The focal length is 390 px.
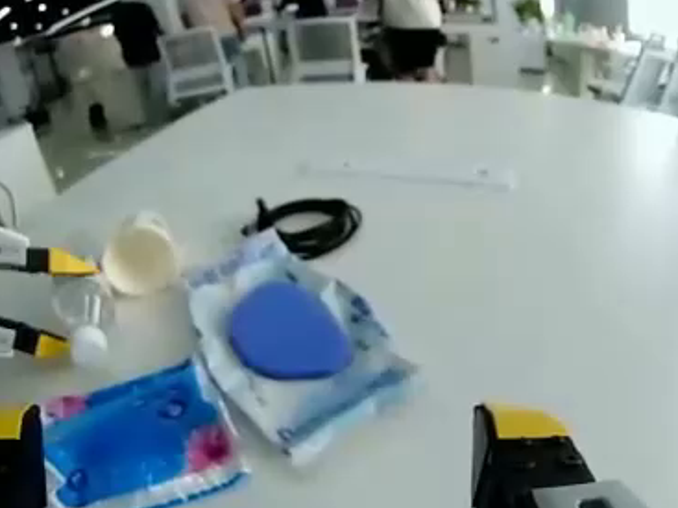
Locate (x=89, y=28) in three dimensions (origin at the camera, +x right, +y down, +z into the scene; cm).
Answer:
(-295.5, -285.7, 355.3)

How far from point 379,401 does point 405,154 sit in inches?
16.81

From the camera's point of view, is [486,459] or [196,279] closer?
[486,459]

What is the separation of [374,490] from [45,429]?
0.719 feet

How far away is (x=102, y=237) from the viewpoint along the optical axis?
438 mm

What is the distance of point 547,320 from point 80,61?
5351 millimetres

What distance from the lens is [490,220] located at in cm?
40.8

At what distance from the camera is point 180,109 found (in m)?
2.815

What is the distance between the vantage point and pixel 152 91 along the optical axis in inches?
122.75

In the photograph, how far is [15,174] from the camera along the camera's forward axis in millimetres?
1409

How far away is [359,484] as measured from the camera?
0.641 feet

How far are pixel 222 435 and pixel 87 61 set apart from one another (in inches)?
206.18

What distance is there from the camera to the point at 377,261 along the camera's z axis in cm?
36.4

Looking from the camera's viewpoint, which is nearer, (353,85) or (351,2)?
(353,85)

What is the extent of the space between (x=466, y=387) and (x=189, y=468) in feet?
0.602

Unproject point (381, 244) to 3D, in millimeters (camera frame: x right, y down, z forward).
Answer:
(42, -9, 387)

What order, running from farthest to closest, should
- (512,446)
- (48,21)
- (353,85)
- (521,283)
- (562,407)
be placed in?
(48,21)
(353,85)
(521,283)
(562,407)
(512,446)

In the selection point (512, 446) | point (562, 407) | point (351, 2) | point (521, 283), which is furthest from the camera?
point (351, 2)

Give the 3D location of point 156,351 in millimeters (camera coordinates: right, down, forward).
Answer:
(-143, 80, 282)

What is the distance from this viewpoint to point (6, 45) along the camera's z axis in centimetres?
305.4

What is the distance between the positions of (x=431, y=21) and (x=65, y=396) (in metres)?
2.734

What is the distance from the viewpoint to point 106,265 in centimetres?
32.6

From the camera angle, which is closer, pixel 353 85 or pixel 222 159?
pixel 222 159
